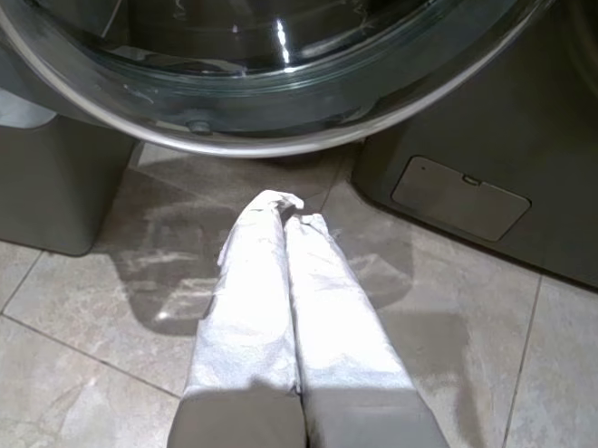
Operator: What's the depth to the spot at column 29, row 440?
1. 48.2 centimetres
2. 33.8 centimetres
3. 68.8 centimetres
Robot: 3.
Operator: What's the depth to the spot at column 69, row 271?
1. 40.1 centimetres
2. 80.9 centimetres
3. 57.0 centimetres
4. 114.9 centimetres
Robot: 2.
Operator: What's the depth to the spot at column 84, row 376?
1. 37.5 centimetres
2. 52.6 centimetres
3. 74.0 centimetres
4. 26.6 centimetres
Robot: 3.
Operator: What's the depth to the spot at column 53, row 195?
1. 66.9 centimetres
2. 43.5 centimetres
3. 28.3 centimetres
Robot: 1.
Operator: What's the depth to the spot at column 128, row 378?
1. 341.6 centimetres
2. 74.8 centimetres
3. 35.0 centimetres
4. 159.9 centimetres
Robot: 2.
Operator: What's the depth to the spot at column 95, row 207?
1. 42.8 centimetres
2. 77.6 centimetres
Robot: 2.
